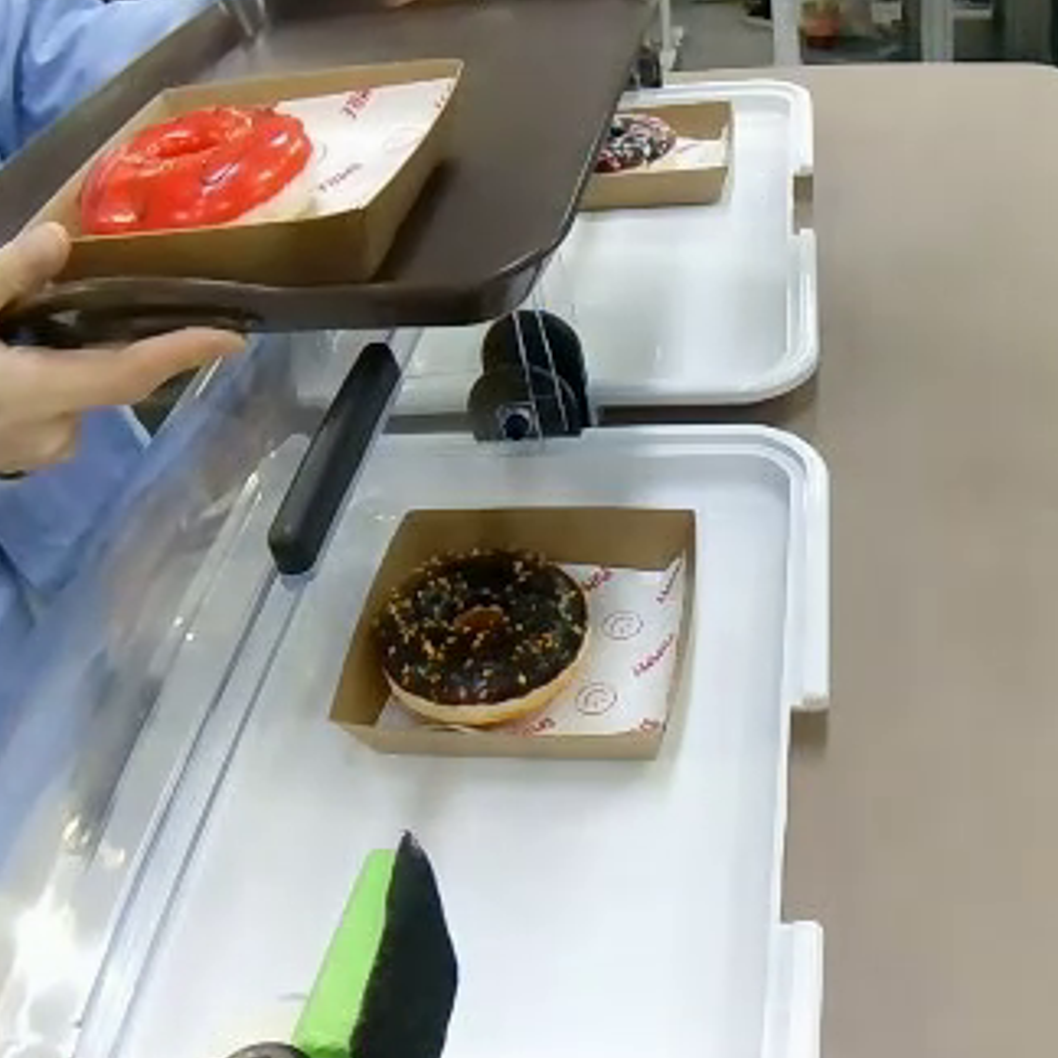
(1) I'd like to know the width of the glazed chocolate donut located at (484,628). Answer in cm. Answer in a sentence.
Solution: The glazed chocolate donut located at (484,628) has a width of 9.0 centimetres.
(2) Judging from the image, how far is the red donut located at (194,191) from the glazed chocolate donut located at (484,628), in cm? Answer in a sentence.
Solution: The actual distance between the red donut located at (194,191) and the glazed chocolate donut located at (484,628) is close to 21.8 centimetres.
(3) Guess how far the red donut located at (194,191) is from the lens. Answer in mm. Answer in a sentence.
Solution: From where the picture was taken, the red donut located at (194,191) is about 411 millimetres away.
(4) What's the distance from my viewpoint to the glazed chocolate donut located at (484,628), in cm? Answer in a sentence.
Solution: Measured from the camera, the glazed chocolate donut located at (484,628) is 50.3 centimetres away.
